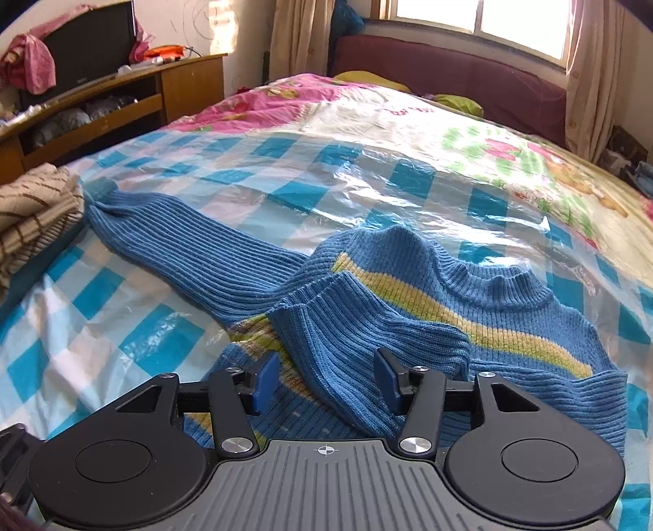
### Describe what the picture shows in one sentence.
A black and grey robotic gripper is in front of a blue knitted sweater with yellow stripes, lying on a checked plastic sheet on a bed in a bedroom.

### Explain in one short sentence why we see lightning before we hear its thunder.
Light travels much faster through air than sound does.

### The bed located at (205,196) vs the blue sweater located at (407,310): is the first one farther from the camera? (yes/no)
yes

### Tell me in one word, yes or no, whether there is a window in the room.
Yes

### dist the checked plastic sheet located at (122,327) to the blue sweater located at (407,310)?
23.7 centimetres

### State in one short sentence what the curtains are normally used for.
They are used to cover a window to block light and give privacy.

